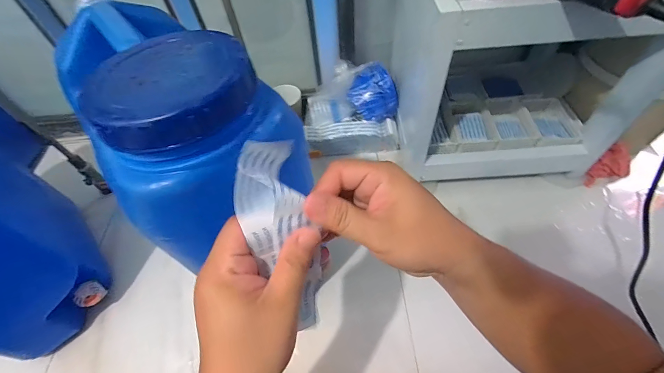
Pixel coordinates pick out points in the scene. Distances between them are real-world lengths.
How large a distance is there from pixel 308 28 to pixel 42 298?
0.657 m

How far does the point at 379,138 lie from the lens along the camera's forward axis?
0.668m

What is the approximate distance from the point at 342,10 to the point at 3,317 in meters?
0.748

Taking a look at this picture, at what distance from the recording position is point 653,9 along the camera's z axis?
0.953ft

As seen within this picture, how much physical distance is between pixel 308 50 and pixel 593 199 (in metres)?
0.663

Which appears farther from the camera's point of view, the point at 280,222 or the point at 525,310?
the point at 525,310

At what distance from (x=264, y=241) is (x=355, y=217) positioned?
68 millimetres

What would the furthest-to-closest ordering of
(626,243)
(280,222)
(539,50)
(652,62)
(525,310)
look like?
1. (539,50)
2. (626,243)
3. (652,62)
4. (525,310)
5. (280,222)

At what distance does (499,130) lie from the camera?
0.615m

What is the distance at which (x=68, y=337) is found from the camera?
0.518 meters

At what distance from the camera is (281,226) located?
0.225 metres

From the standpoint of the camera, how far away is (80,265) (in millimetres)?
497

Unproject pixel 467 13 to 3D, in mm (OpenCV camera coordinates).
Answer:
(164, -209, 369)

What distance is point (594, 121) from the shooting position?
55.6 centimetres

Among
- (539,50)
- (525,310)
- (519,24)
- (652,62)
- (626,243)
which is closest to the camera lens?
(525,310)

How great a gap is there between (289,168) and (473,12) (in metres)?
0.302

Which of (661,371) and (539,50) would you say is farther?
(539,50)

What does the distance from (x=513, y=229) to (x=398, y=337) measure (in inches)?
12.22

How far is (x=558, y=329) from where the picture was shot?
0.830 ft

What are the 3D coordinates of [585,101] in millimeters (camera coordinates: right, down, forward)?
(518, -173, 625)

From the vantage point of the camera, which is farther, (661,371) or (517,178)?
(517,178)

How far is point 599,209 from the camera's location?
1.939 ft

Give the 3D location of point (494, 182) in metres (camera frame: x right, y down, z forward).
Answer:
(0.328, -0.008, 0.618)
